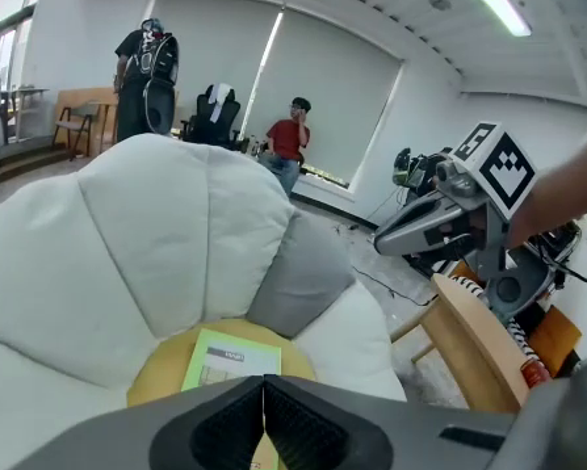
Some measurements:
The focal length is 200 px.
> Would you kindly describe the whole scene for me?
This is a bright indoor room with white walls, large window blinds and a grey floor, seen through a wide-angle lens. A padded white and grey seat holding a flat green item fills much of the foreground, with a gripper's dark fingers at the bottom edge. Two people are in the background, and an arm on the right holds another gripper device with a black-and-white marker on it.
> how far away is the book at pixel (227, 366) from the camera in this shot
Roughly 0.8 ft.
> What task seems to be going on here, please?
Handling a green item with hand-held grippers
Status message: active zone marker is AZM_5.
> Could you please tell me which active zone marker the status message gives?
The active zone marker is AZM_5.
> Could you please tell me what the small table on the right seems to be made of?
It seems to be made of light-coloured wood.
